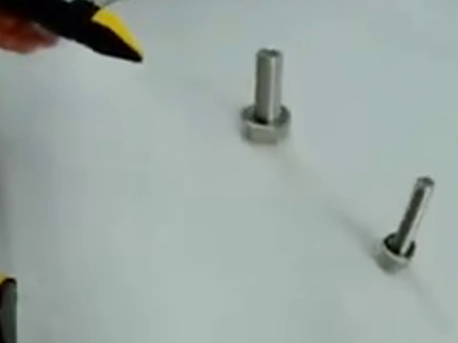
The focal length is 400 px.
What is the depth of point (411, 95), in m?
0.355
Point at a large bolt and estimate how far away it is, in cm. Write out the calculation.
Pixel: (265, 118)
Endpoints: (264, 50), (264, 143)
Span in pixels = 143 - 50 = 93 px
Real span: about 6.8 cm
Distance = focal length * real span / span in pixels = 400 * 6.8 / 93 = 29.2 cm
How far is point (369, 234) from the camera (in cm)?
22.0
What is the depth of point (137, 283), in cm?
19.5
